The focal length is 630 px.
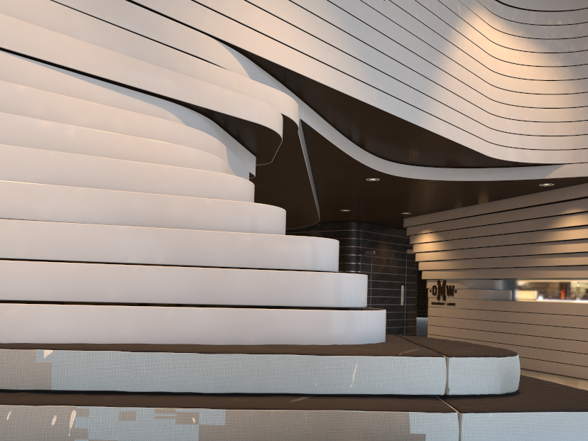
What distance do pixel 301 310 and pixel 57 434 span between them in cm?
118

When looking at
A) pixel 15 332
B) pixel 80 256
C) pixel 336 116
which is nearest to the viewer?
pixel 15 332

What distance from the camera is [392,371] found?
253 cm

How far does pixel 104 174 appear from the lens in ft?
10.2

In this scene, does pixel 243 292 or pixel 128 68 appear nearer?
pixel 243 292

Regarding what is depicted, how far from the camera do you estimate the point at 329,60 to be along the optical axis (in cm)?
542

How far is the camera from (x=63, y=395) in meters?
2.34

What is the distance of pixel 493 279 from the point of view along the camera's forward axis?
11433mm

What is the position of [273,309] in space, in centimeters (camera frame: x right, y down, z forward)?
(-9, 41, 282)

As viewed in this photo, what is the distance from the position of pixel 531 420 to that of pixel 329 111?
4.23m

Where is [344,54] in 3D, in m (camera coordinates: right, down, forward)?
(0.44, -1.43, 5.60)

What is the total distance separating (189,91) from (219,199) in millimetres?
1005

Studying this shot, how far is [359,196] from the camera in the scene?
10243 mm

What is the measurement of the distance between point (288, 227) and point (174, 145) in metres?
10.2

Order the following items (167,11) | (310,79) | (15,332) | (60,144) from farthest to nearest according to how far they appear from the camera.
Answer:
1. (310,79)
2. (167,11)
3. (60,144)
4. (15,332)

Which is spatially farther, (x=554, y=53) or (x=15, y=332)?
(x=554, y=53)

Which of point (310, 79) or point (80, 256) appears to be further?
point (310, 79)

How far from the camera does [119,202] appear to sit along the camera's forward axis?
2.99 metres

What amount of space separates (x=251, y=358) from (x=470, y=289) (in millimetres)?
9661

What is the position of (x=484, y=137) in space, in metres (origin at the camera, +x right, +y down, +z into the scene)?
(2.33, -1.00, 7.84)

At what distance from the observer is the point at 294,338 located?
2.83 m

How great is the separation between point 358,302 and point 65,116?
182 centimetres

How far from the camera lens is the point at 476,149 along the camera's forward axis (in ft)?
25.1
